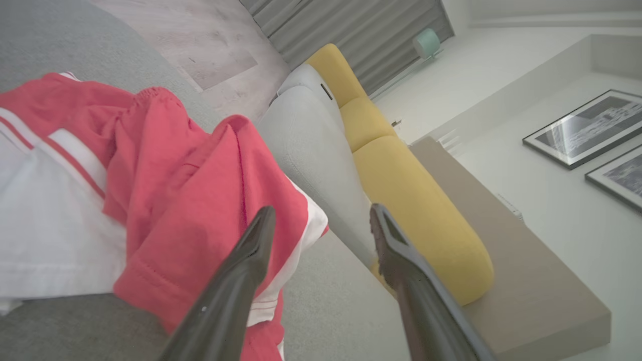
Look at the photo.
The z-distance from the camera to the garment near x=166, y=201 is 0.13 m.
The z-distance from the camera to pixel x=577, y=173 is 1.31 m.
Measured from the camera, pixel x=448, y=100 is 2.15 m away.
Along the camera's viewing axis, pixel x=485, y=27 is 2.84 m out.
